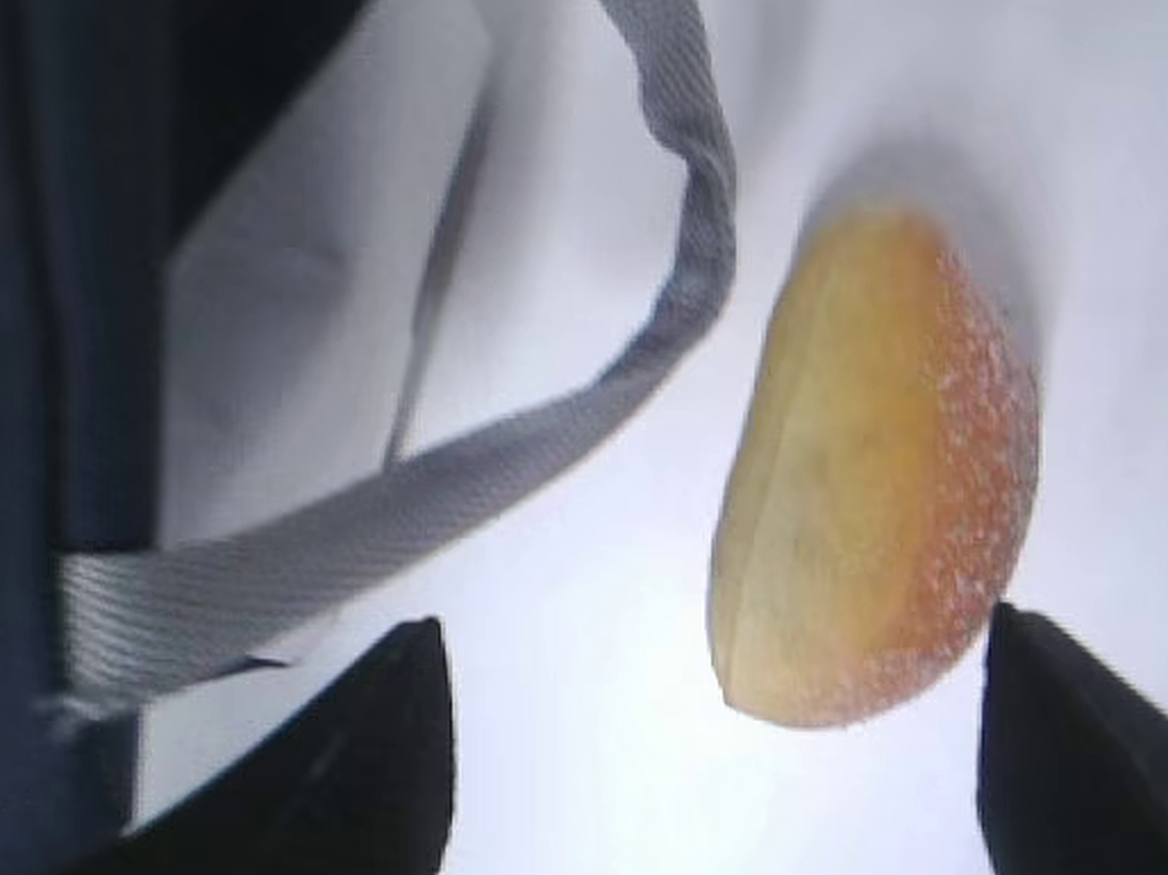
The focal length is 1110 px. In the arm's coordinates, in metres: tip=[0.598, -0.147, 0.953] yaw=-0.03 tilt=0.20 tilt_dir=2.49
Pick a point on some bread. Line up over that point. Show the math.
Bread: pixel (878, 469)
Where the gripper would land: (790, 433)
Gap right in the image ≈ 0.017 m
Gap up in the image ≈ -0.005 m
Image right, in the arm's axes = (cos(yaw), sin(yaw)) = (cos(-0.03), sin(-0.03)) = (1.000, -0.030)
Image up, in the arm's axes = (-sin(yaw), cos(yaw)) = (0.030, 1.000)
Move = gap right × image right + gap up × image up = 0.017 × (1.000, -0.030) + (-0.005) × (0.030, 1.000) = (0.017, -0.006) m
New position = tip + move = (0.598, -0.147) + (0.017, -0.006) = (0.615, -0.153) m
Length of the move = √(0.017² + (-0.006)²) = 0.018 m
Lined up before moving (within 0.02 m)? 0.018 < 0.02, so yes
